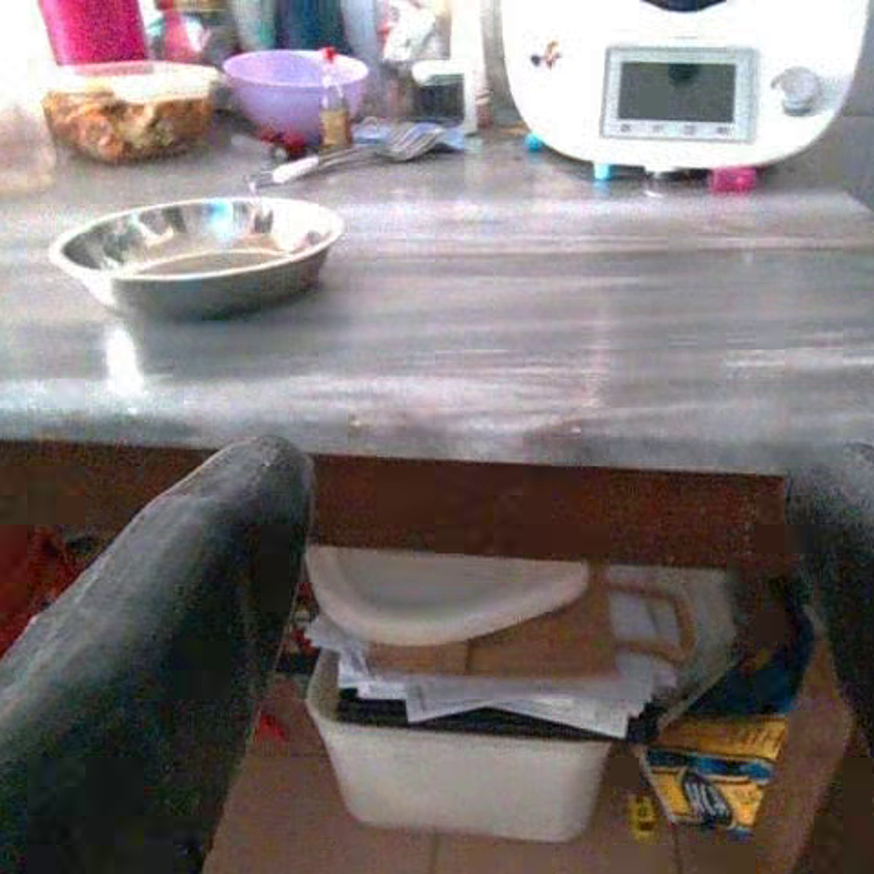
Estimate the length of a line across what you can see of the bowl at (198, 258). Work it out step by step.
Actual span ≈ 12.3 cm
Edges: (59, 266), (327, 252)
Apparent span = √((327 − 59)² + (266 − 252)²) = 268 px
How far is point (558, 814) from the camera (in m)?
0.824
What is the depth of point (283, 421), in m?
0.282
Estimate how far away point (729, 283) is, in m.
0.408
